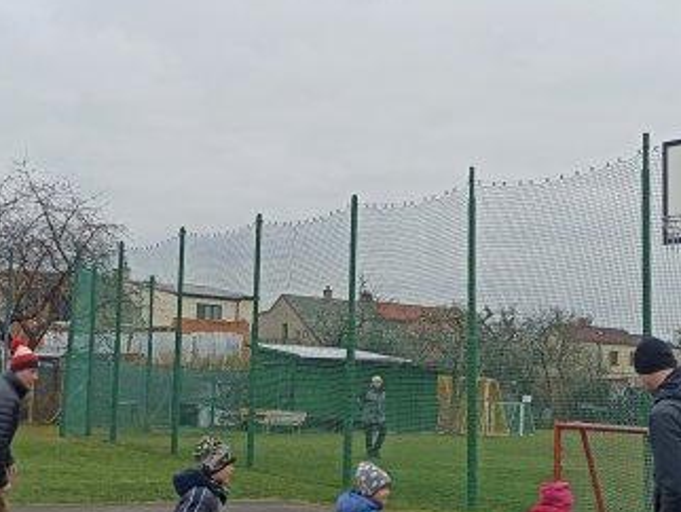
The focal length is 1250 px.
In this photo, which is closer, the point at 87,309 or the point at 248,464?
the point at 248,464

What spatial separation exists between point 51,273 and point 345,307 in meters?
27.0

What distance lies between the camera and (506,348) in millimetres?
17566

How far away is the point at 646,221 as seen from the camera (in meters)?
15.3

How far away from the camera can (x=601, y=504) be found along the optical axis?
12.8m

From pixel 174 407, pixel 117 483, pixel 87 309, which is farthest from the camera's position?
pixel 87 309

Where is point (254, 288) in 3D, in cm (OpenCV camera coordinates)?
(-159, 61, 2297)

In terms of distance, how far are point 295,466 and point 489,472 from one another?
155 inches

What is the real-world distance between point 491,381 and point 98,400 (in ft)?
46.3

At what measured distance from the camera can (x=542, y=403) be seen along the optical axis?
56.4 ft

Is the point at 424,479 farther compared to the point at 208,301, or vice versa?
the point at 208,301

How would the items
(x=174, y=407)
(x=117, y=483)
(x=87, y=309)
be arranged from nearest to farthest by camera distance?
(x=117, y=483) → (x=174, y=407) → (x=87, y=309)

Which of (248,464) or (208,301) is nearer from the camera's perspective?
(248,464)

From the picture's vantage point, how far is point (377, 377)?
2015 cm

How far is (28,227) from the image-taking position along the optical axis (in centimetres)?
4427

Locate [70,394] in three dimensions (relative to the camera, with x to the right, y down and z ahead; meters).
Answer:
(-6.82, 3.51, 31.12)

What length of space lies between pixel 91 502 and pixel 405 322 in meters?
5.58

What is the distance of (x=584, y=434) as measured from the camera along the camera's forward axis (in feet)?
42.8

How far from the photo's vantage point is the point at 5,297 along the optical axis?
4489cm

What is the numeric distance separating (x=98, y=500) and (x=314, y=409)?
5132 mm

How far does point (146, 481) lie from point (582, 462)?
7138mm

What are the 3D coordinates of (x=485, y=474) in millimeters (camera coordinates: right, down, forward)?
(2256, 3439, 19653)

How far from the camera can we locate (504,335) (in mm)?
17572
